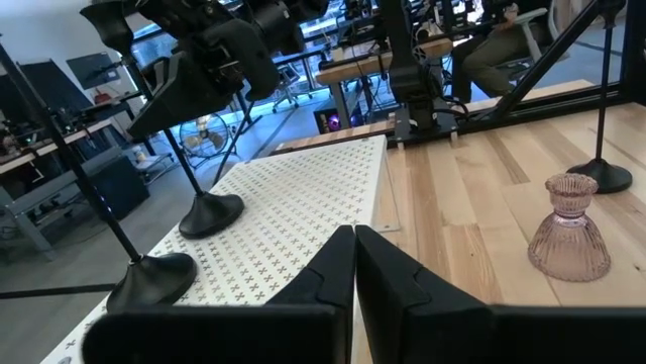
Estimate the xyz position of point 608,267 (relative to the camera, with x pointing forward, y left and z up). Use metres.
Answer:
(0.313, -0.274, -0.079)

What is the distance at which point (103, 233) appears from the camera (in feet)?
10.098

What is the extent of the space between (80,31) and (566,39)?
207.79 inches

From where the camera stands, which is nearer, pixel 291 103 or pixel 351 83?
pixel 351 83

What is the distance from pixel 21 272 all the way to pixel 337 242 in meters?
3.892

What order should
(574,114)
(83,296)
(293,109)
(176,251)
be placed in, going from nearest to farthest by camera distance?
(176,251) < (574,114) < (83,296) < (293,109)

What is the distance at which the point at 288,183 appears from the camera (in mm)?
371

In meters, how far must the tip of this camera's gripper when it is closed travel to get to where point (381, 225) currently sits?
0.380

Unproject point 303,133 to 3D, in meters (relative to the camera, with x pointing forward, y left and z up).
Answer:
(3.675, 0.245, 0.581)

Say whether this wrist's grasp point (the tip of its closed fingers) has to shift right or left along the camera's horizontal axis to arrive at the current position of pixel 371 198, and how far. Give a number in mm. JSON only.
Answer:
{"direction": "right", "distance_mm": 31}

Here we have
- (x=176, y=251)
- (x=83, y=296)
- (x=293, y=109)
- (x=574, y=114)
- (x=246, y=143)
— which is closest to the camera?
(x=176, y=251)

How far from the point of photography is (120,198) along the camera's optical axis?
327.8cm

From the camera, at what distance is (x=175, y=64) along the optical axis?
283 mm

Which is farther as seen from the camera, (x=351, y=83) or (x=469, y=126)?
(x=351, y=83)

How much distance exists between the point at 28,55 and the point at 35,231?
6.932ft

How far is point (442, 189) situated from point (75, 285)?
2.821m

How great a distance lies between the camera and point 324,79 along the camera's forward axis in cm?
194.8

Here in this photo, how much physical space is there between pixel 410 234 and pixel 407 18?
0.399 meters

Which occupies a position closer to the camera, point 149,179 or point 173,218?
point 173,218

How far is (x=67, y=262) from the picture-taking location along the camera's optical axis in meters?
2.754

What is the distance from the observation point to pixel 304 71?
4.616 metres

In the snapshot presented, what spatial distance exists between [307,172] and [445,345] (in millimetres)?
345

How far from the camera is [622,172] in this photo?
0.410 meters

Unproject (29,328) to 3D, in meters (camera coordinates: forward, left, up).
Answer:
(2.035, 1.856, -0.892)

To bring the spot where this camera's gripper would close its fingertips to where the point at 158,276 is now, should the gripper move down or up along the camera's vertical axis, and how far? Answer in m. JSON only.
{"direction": "down", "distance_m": 0.049}

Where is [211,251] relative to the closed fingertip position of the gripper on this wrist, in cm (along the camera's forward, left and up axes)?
(17.9, 11.1, -3.9)

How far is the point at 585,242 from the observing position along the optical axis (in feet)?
1.015
